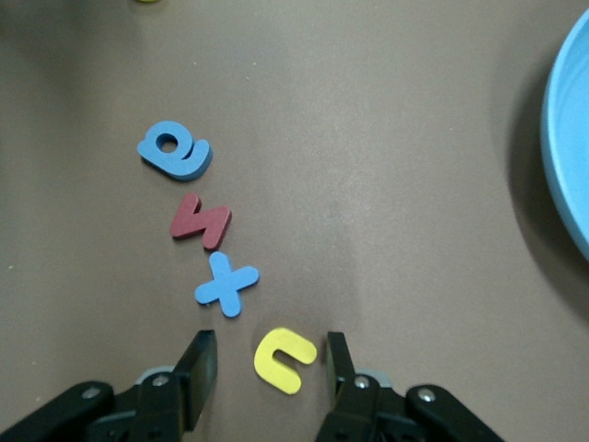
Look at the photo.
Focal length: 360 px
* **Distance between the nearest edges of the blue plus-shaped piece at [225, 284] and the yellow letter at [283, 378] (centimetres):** 1.6
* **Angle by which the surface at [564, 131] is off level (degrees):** 12
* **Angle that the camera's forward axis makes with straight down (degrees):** 12
